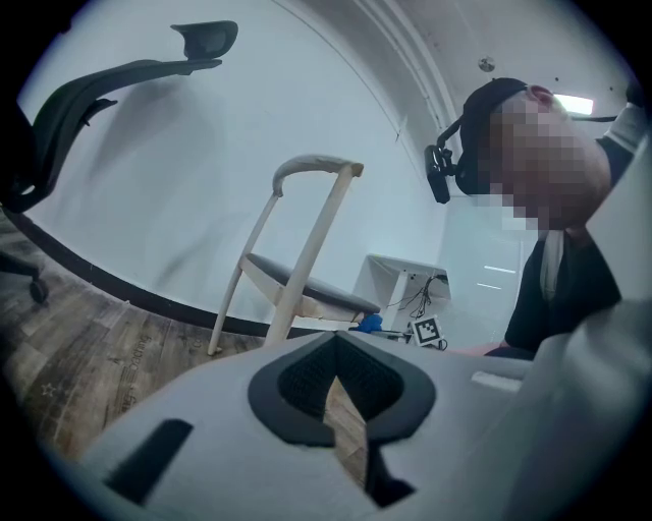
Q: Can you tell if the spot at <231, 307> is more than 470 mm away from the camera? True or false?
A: True.
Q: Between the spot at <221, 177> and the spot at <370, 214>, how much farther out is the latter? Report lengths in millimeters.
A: 678
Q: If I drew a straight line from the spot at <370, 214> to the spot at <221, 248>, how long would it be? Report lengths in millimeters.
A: 1076
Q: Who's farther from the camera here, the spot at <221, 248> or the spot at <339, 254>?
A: spot at <339, 254>
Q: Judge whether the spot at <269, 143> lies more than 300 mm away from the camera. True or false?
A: True.
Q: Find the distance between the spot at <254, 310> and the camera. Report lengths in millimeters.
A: 738
